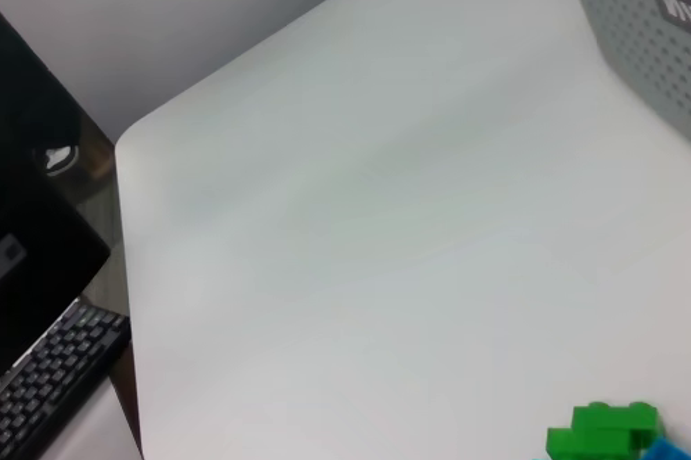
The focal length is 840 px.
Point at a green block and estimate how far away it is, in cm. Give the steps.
Pixel: (590, 450)
Edge pixels: (547, 452), (637, 454)
Size in the image = √((637 - 547)² + (454 - 452)²) = 90 px
Real size ≈ 3.2 cm
Distance = focal length × real size / size in the image = 840 × 3.2 / 90 = 29.9 cm
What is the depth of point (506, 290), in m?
0.40
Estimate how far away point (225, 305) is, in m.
0.50
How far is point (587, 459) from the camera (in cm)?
31.4
